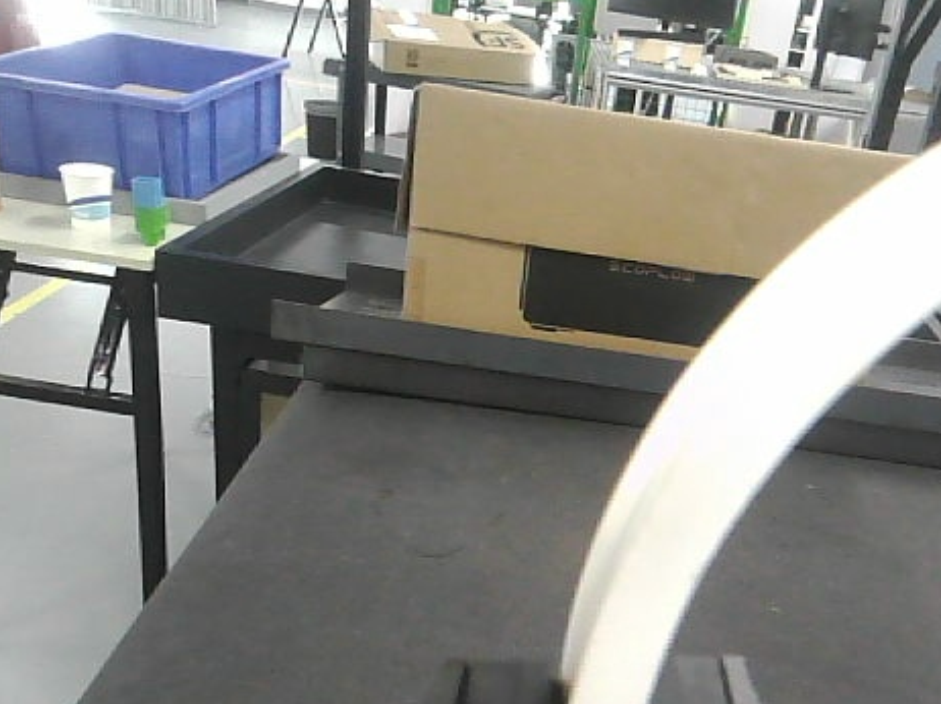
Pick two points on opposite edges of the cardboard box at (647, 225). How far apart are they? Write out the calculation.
Actual size ≈ 20.8 cm
Opposite edges: (629, 348), (663, 121)
Size in pixels = √((663 - 629)² + (348 - 121)²) = 230 px
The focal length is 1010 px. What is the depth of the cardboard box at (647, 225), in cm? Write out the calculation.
Depth = focal length · actual size / size in pixels = 1010 · 20.8 / 230 = 91.3 cm
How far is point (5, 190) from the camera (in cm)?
144.5
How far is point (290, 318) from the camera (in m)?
0.93
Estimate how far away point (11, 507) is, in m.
2.03
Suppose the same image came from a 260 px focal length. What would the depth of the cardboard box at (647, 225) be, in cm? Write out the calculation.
Depth = focal length · actual size / size in pixels = 260 · 20.8 / 230 = 23.5 cm
